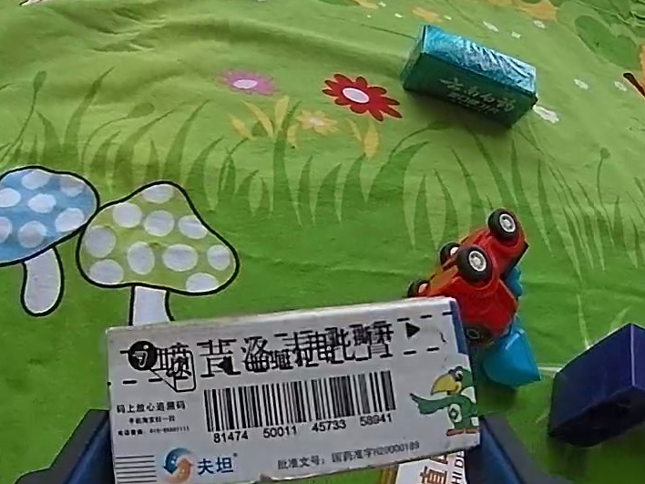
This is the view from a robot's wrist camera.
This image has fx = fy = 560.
Which way does the green cartoon-print cloth at [85, 77] need to move relative to the camera to reach the white medicine box at [290, 400], farther or closer? Return JSON.
=> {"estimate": "closer"}
Please say which way the green cartoon-print cloth at [85, 77] must be moved horizontally for it to be centred in this photo. Return JSON.
=> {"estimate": "right"}
For a robot that picked up the green cartoon-print cloth at [85, 77], which way would it carry it to reach the white medicine box at [290, 400], left or right in the frame? Return JSON.
=> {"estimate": "right"}
Does the white medicine box at [290, 400] measure wider than 5.4 centimetres? Return JSON.
=> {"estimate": false}
